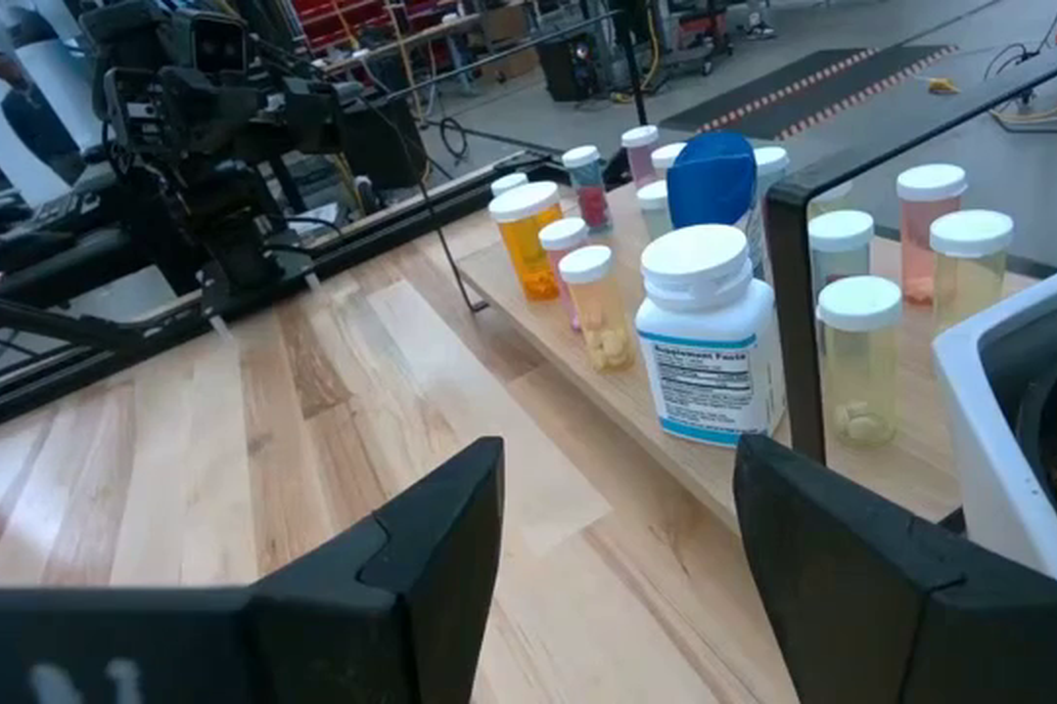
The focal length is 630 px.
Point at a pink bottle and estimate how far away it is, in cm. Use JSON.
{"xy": [930, 184], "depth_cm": 27.4}
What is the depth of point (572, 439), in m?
0.367
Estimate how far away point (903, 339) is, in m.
0.284
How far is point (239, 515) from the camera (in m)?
0.394
